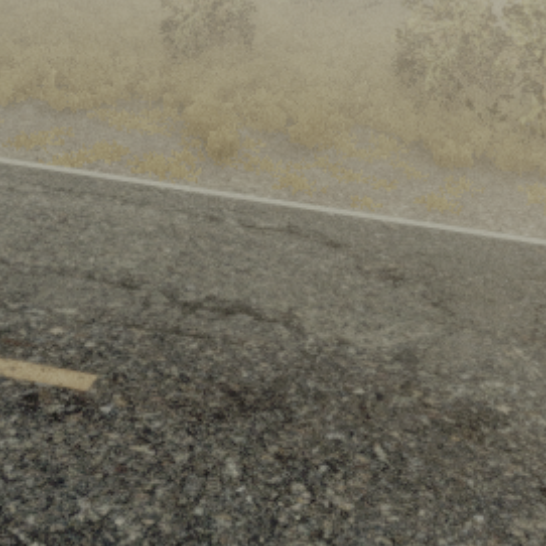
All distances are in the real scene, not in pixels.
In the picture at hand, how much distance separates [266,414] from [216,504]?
83 cm

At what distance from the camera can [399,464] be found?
4.92 m

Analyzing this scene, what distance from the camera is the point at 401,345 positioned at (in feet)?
19.7

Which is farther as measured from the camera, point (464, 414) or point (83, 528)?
point (464, 414)

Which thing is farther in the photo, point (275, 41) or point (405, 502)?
point (275, 41)

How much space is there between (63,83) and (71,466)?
9.35 meters

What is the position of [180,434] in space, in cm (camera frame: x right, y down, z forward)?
(-64, 114, 516)

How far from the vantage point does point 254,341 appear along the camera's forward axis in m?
6.02

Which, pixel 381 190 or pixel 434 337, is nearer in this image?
pixel 434 337

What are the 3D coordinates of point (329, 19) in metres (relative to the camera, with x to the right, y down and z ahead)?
(1.58, -7.06, 16.97)

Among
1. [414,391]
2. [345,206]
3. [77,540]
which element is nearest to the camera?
[77,540]

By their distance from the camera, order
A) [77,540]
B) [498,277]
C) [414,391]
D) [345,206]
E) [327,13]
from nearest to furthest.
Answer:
[77,540]
[414,391]
[498,277]
[345,206]
[327,13]

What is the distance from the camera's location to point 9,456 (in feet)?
16.5

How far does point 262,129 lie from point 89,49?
4.33 meters

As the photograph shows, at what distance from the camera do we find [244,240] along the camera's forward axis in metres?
7.51

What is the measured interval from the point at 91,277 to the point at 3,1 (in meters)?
14.1

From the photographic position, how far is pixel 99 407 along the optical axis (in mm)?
5373

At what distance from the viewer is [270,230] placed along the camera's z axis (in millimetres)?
7735

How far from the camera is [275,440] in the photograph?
511 centimetres

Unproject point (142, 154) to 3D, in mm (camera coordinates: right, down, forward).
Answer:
(-1921, -1842, 9894)

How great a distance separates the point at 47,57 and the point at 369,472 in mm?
11778

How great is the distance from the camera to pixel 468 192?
921 centimetres

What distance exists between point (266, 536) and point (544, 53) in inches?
338
